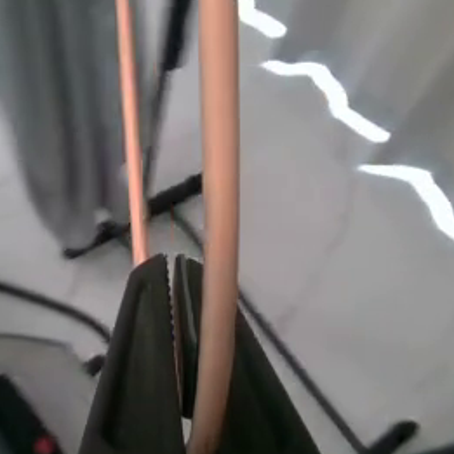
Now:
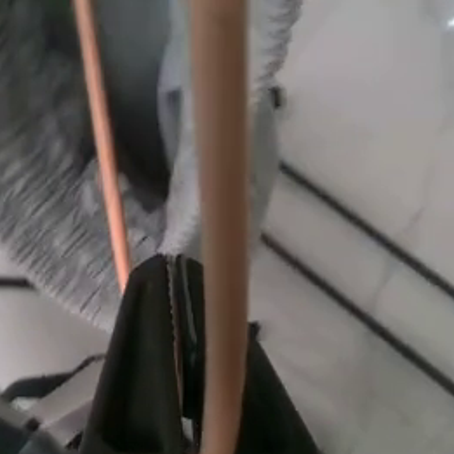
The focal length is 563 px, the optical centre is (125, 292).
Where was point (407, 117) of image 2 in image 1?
[306, 229]
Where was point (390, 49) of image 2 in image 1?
[306, 173]
